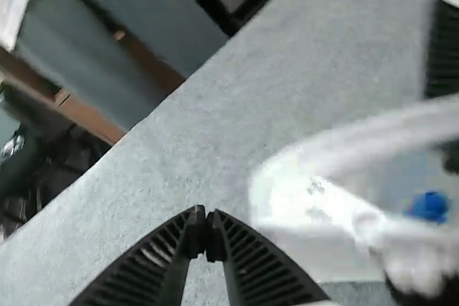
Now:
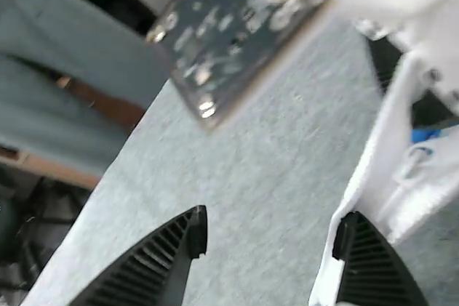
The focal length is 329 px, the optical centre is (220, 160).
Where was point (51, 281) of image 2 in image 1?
[53, 215]
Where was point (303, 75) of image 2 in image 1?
[351, 80]
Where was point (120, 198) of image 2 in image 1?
[138, 155]
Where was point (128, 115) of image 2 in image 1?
[167, 87]
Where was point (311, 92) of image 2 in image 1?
[355, 98]
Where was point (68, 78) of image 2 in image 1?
[124, 32]
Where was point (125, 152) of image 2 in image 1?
[155, 113]
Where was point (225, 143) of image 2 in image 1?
[253, 128]
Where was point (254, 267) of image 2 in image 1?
hidden
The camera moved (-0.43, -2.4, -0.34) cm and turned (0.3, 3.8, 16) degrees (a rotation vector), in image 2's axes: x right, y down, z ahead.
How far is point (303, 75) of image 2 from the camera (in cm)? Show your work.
Same point in image 1: (351, 80)
Lens distortion: small
With the camera's turn undone = (351, 80) rotated by (-0.3, -3.8, -16) degrees = (300, 54)
Parallax in y = 54 - 75 = -21 px
Pixels from centre = 54 - 160 = -106 px
Depth = (focal length × move down - pixels from centre × move ahead) / parallax = (329 × (-2.4) - (-106) × (-0.34)) / (-21) = (-789.6 - 36.04) / (-21) = -825.64 / (-21) = 39.3 cm
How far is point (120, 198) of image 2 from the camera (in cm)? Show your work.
Same point in image 1: (138, 155)
Lens distortion: small
With the camera's turn undone = (138, 155) rotated by (-0.3, -3.8, -16) degrees = (117, 183)
Parallax in y = 183 - 198 = -15 px
Pixels from centre = 183 - 160 = 23 px
Depth = (focal length × move down - pixels from centre × move ahead) / parallax = (329 × (-2.4) - 23 × (-0.34)) / (-15) = (-789.6 - (-7.82)) / (-15) = -781.78 / (-15) = 52.1 cm
